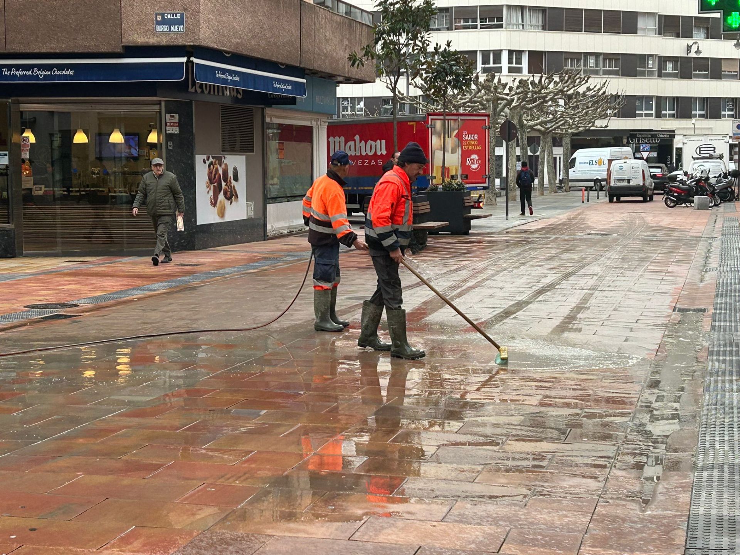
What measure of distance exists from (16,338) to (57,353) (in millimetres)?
1119

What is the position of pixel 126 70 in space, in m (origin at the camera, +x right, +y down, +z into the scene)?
(-4.12, -3.52, 17.75)

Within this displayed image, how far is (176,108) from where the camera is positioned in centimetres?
1898

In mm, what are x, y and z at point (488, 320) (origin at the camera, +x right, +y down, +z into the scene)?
(1245, 446, 10953)

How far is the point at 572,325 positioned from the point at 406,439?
15.8ft

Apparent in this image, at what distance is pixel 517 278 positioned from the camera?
1480 centimetres

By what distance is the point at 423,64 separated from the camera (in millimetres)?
26266

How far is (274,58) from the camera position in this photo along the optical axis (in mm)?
20766

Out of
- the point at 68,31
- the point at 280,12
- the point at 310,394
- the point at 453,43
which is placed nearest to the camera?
the point at 310,394

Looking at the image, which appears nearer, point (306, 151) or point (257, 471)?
point (257, 471)

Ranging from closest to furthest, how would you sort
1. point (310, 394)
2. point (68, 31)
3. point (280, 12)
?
point (310, 394) → point (68, 31) → point (280, 12)

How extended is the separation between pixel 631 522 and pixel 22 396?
4580mm

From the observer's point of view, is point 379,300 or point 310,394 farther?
point 379,300

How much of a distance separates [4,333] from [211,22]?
9238 mm

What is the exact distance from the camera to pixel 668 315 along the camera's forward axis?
11219mm

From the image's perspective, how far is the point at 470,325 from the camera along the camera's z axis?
1052 cm

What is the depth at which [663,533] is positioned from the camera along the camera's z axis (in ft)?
14.8

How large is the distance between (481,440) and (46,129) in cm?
1436

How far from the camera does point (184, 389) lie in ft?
24.9

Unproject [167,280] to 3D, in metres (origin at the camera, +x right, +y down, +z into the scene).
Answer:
(-2.89, 0.04, 14.90)

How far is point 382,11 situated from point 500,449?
19607 mm

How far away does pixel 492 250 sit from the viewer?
64.8 feet

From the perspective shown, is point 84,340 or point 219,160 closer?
point 84,340
